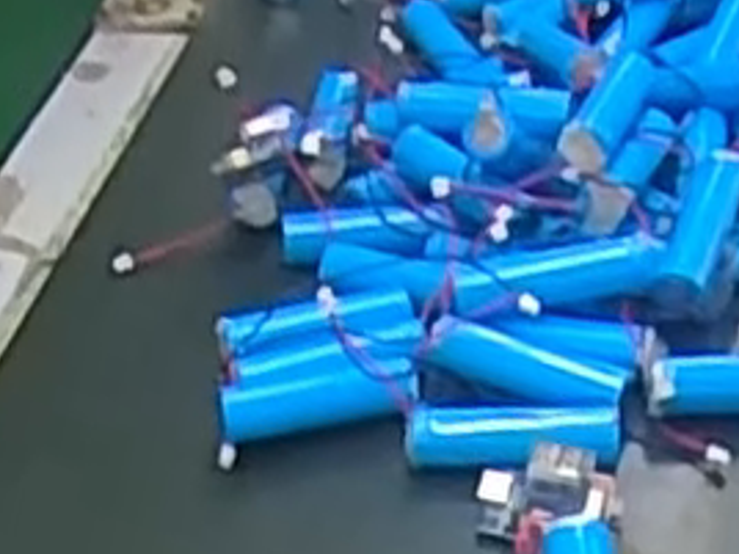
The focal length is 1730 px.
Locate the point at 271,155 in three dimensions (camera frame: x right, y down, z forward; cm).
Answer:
(-2.7, -3.3, 48.4)

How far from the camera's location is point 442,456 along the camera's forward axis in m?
0.414

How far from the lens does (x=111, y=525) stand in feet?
1.490

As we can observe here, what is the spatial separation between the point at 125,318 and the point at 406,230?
83mm

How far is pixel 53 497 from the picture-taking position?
1.479 feet

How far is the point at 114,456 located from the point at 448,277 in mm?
98

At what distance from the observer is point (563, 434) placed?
1.341ft

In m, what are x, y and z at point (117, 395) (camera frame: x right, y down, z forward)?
(-0.068, 0.032, 0.466)

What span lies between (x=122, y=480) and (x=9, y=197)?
120mm

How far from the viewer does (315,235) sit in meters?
0.480

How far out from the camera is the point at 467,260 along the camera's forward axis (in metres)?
0.455

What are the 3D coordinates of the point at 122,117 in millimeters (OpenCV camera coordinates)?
(-80, -51, 564)

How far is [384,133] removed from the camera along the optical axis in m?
0.500

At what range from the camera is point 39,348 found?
470 millimetres

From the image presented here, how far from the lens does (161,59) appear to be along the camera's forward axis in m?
0.598
